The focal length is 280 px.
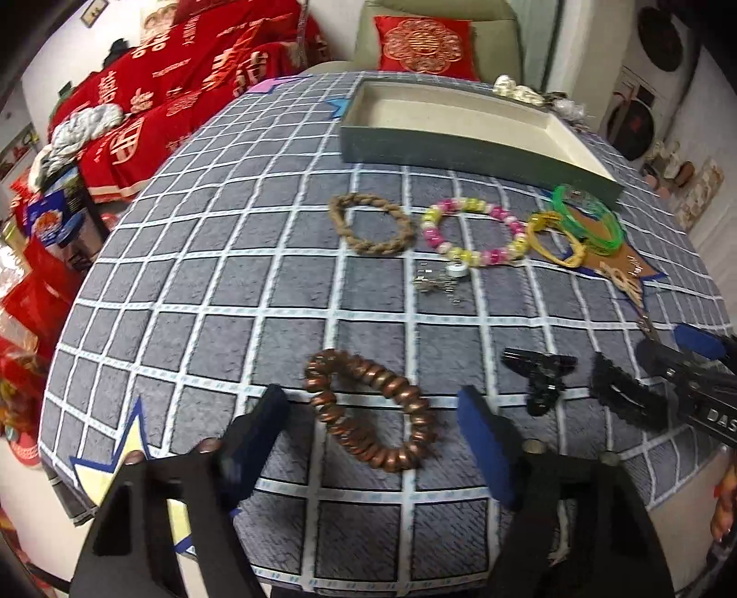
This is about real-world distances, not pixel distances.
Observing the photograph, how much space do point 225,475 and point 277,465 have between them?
0.048m

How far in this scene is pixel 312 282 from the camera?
153 mm

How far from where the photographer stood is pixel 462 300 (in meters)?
0.148

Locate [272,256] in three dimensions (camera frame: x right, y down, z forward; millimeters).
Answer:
(-61, -35, 164)

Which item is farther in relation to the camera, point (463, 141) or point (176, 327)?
point (463, 141)

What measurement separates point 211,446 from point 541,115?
509mm

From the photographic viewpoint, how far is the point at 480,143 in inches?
7.31

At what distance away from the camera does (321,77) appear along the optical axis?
0.421 metres

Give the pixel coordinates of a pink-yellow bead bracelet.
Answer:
(474, 229)

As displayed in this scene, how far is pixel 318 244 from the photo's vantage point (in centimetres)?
16.8

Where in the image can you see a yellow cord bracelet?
[552, 242]

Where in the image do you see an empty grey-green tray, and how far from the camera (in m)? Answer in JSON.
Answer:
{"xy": [460, 129], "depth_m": 0.263}

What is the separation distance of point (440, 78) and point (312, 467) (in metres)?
0.666

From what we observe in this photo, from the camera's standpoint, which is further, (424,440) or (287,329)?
(287,329)

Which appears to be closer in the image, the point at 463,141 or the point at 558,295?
the point at 558,295

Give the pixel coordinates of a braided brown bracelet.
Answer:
(371, 223)

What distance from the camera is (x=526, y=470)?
63 mm

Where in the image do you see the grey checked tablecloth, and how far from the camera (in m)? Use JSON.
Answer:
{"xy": [207, 275], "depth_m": 0.157}

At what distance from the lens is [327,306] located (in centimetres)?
14.6

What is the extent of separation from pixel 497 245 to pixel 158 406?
0.223 meters

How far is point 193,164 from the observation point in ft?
0.776

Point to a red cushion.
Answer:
(422,44)

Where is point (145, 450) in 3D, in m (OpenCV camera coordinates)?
(-0.118, 0.070, 0.100)
